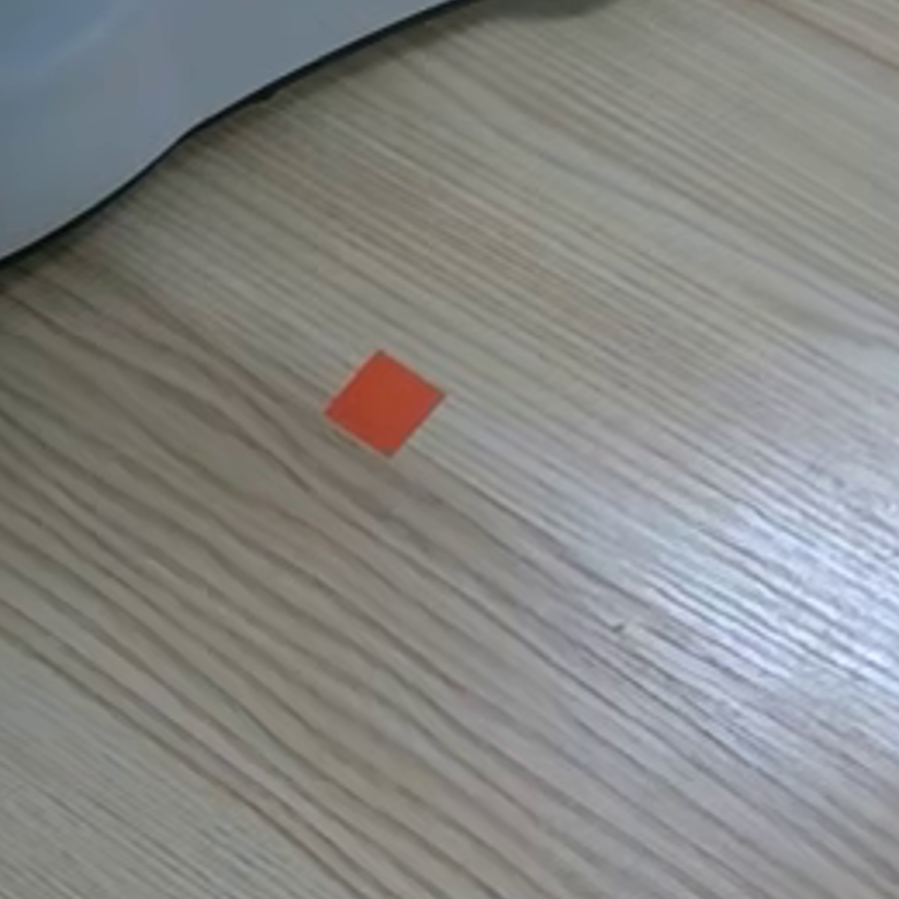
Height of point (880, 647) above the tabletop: 0.0 cm
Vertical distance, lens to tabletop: 28.4 cm
